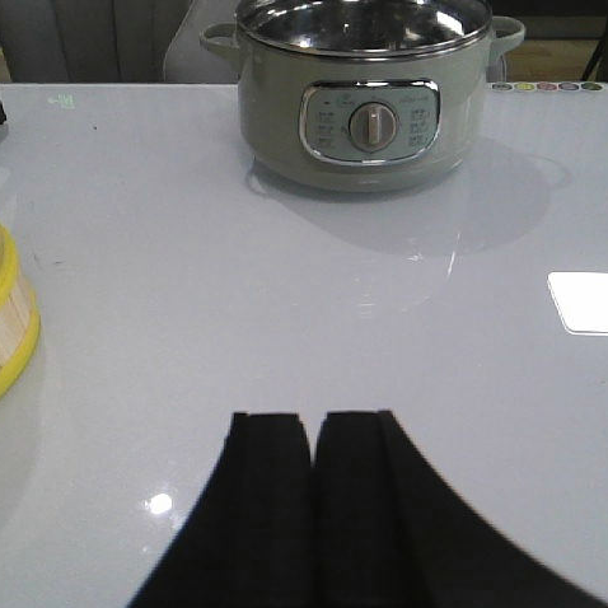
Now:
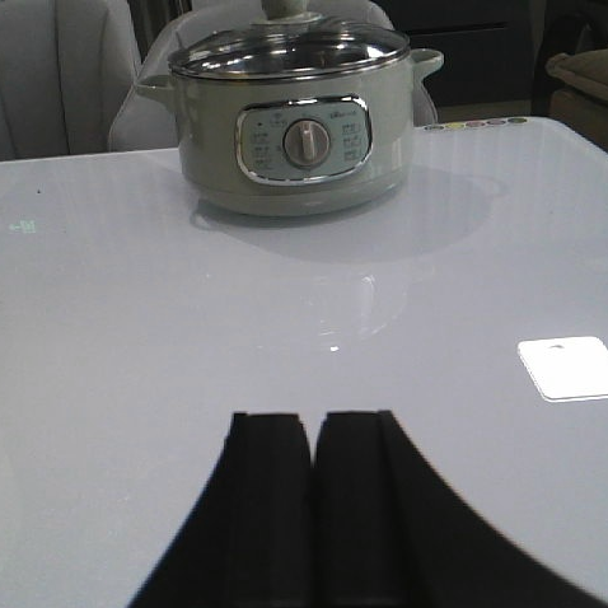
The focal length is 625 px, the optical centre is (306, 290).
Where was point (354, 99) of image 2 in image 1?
[426, 84]
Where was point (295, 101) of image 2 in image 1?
[365, 82]
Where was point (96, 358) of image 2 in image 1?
[153, 338]
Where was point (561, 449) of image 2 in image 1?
[587, 498]
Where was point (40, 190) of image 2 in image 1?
[96, 124]
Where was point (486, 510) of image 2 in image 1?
hidden
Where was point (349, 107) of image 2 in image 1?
[420, 92]
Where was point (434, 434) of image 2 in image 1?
[468, 466]
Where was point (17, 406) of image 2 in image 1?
[82, 383]
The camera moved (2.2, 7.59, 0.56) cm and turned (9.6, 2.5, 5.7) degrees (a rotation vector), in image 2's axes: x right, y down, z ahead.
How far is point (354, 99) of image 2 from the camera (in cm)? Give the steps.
Match in image 1: (426, 84)
Lens distortion: small
Without the rotation = (426, 84) rotated by (-9.6, -2.5, -5.7) degrees = (379, 187)
Parallax in y = 187 - 99 = 88 px
Pixels from centre = 187 - 290 = -103 px
Depth = (focal length × move down - pixels from centre × move ahead) / parallax = (625 × 7.59 - (-103) × 0.56) / 88 = (4743.75 - (-57.68)) / 88 = 4801.43 / 88 = 54.6 cm
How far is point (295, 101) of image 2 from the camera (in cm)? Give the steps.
Match in image 1: (365, 82)
Lens distortion: small
Without the rotation = (365, 82) rotated by (-9.6, -2.5, -5.7) degrees = (321, 190)
Parallax in y = 190 - 101 = 89 px
Pixels from centre = 190 - 290 = -100 px
Depth = (focal length × move down - pixels from centre × move ahead) / parallax = (625 × 7.59 - (-100) × 0.56) / 89 = (4743.75 - (-56)) / 89 = 4799.75 / 89 = 53.9 cm
